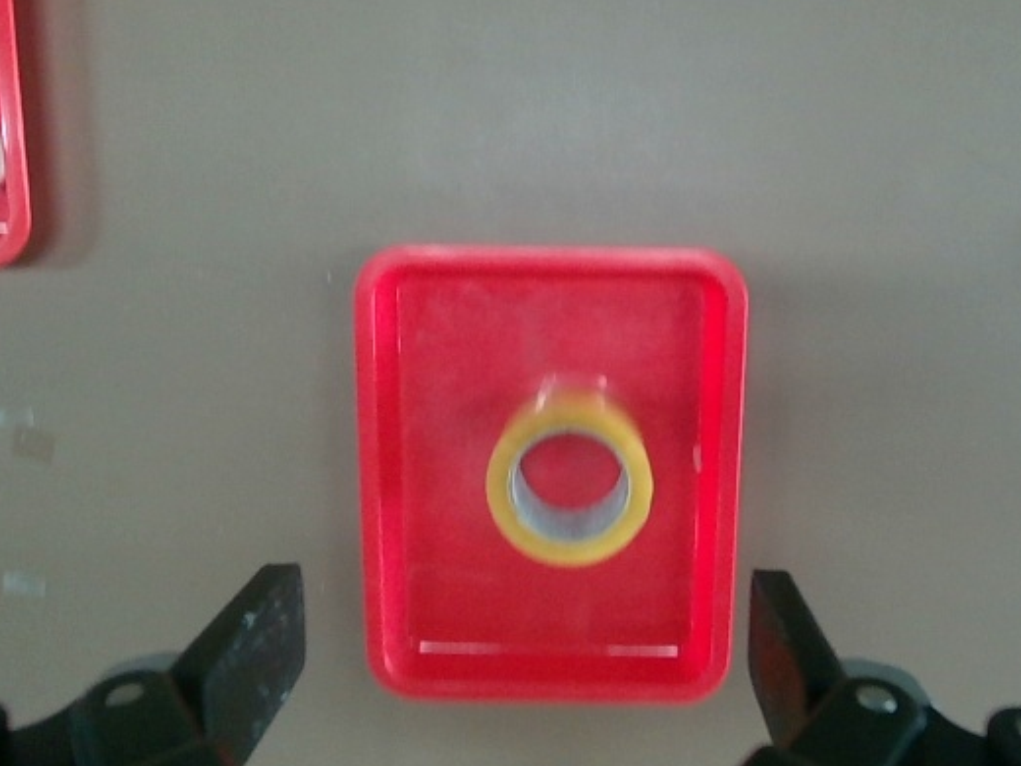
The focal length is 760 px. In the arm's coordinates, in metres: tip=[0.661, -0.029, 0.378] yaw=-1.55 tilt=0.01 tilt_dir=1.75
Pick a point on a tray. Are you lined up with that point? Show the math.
Tray: pixel (442, 350)
Going straight down, the gripper lands at: (570, 332)
Offset right in the picture ≈ -0.091 m
Offset up in the picture ≈ -0.013 m
Picture right, in the arm's axes = (cos(yaw), sin(yaw)) = (cos(-1.55), sin(-1.55)) = (0.021, -1.000)
Picture up, in the arm's axes = (-sin(yaw), cos(yaw)) = (1.000, 0.021)
Move = offset right * picture right + offset up * picture up = -0.091 * (0.021, -1.000) + (-0.013) * (1.000, 0.021) = (-0.015, 0.091) m
New position = tip + move = (0.661, -0.029) + (-0.015, 0.091) = (0.646, 0.062) m
Length of the move = sqrt((-0.015)^2 + 0.091^2) = 0.092 m
Lined up (within 0.02 m)? 0.092 >= 0.02, so no
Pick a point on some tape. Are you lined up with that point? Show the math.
Tape: pixel (570, 550)
Going straight down, the gripper lands at: (570, 332)
Offset right in the picture ≈ -0.001 m
Offset up in the picture ≈ -0.144 m
Picture right, in the arm's axes = (cos(yaw), sin(yaw)) = (cos(-1.55), sin(-1.55)) = (0.021, -1.000)
Picture up, in the arm's axes = (-sin(yaw), cos(yaw)) = (1.000, 0.021)
Move = offset right * picture right + offset up * picture up = -0.001 * (0.021, -1.000) + (-0.144) * (1.000, 0.021) = (-0.144, -0.002) m
New position = tip + move = (0.661, -0.029) + (-0.144, -0.002) = (0.517, -0.031) m
Length of the move = sqrt((-0.144)^2 + (-0.002)^2) = 0.144 m
Lined up (within 0.02 m)? 0.144 >= 0.02, so no
